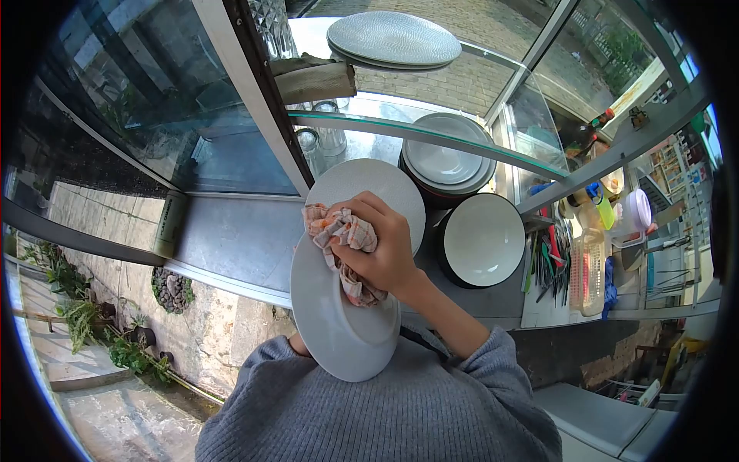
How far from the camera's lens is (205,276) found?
0.472 metres

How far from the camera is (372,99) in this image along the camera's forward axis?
603 millimetres

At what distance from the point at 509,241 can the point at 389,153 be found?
343 millimetres

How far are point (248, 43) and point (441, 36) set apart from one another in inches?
12.48

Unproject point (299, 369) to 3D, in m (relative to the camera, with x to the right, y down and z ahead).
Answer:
(-0.084, 0.178, 0.244)

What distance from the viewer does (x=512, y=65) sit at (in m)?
0.393

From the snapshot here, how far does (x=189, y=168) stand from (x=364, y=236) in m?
0.621

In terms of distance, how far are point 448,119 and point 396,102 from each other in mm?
269

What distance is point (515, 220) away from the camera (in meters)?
0.415

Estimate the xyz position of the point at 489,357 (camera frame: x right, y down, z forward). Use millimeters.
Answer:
(168, 184, 261)

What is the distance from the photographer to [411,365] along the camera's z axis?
0.290 m

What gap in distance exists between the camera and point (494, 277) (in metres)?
0.411

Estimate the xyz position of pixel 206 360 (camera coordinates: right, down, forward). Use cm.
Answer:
(-135.3, 114.0, 140.7)

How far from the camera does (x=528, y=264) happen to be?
1.649 ft

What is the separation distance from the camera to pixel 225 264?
18.98 inches

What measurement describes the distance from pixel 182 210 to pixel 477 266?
0.719 metres

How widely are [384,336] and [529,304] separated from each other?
1.520 ft

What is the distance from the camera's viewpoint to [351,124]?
0.914 ft
